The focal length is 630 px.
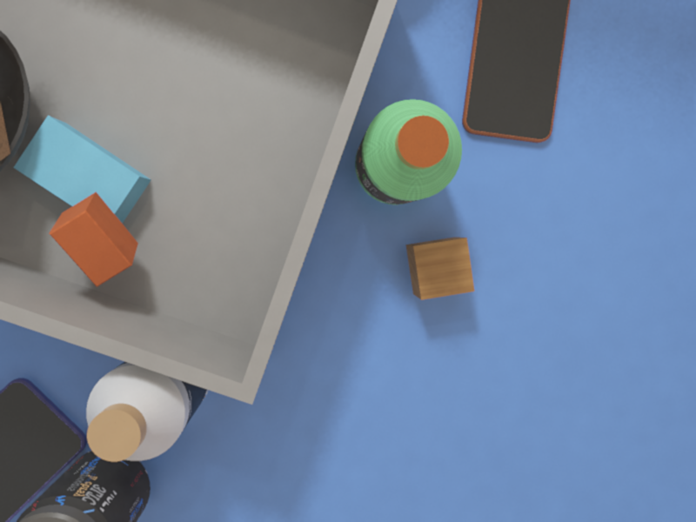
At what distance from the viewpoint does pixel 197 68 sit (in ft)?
1.59

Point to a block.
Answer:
(80, 169)

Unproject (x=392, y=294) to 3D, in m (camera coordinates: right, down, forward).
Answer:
(0.036, 0.027, 0.505)

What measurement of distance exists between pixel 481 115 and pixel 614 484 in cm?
32.2

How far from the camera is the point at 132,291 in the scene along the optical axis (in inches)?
19.37

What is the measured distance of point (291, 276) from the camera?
1.247 feet

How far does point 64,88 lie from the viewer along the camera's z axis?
1.579 ft

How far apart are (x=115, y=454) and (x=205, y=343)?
10.9cm

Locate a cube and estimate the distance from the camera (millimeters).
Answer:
(440, 268), 465 millimeters

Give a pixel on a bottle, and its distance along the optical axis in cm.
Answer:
(408, 152), 36.7 cm

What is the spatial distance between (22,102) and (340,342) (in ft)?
0.97

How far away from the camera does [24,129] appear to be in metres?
0.43

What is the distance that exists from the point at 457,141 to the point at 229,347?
0.22 meters

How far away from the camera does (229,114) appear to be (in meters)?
0.49

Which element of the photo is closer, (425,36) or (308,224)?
(308,224)

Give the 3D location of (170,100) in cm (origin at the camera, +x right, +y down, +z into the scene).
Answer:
(-13.7, -12.4, 48.6)

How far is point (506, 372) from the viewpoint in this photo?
513 millimetres

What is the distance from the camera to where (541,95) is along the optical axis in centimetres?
49.4

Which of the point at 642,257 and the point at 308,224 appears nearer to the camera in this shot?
the point at 308,224

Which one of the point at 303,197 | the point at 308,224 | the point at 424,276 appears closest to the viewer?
the point at 308,224
